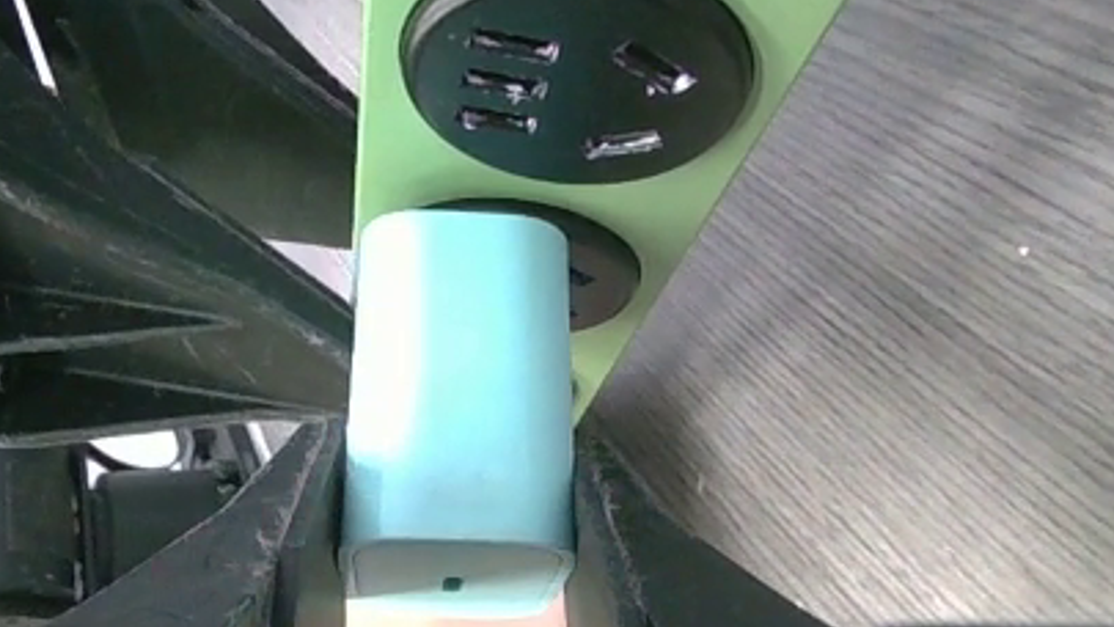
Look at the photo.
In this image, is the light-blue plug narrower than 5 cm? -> Yes
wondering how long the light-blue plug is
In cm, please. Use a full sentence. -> The maximum extent of the light-blue plug is roughly 4.9 cm.
